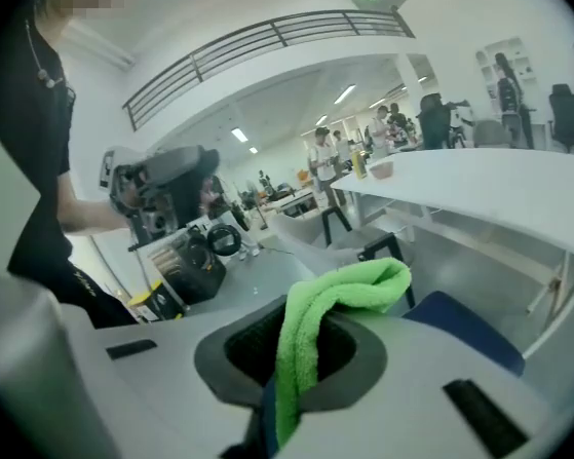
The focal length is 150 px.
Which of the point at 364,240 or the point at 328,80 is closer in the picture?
the point at 364,240

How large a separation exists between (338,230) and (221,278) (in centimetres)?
177.0

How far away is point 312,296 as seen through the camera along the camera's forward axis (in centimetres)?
8.5

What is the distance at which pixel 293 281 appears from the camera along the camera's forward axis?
1.434 metres

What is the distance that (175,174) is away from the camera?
0.459 feet

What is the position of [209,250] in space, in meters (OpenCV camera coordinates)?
(-1.072, 0.294, 2.037)

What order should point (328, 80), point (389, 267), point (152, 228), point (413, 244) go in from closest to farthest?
point (389, 267) → point (152, 228) → point (413, 244) → point (328, 80)

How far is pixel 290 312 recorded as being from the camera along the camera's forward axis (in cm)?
8.5

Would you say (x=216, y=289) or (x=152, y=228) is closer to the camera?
(x=152, y=228)

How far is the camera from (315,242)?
0.867 metres

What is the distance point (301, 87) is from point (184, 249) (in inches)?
142.34

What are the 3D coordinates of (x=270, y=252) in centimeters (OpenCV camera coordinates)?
(-23.9, 32.9, 223.1)

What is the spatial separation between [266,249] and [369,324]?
2.381 m

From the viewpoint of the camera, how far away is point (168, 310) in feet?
4.675

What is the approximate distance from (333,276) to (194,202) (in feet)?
0.673

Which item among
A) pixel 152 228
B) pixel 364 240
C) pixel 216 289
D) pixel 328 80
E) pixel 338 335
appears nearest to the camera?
pixel 338 335

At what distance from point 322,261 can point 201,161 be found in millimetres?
436

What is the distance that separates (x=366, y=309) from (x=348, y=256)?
39.2 cm

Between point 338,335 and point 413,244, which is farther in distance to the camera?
point 413,244

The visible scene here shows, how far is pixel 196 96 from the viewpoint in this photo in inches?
63.92

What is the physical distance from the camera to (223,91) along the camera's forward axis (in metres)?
1.650

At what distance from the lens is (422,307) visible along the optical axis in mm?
353

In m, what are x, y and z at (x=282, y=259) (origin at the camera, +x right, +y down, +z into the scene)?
(-0.052, 0.370, 1.900)
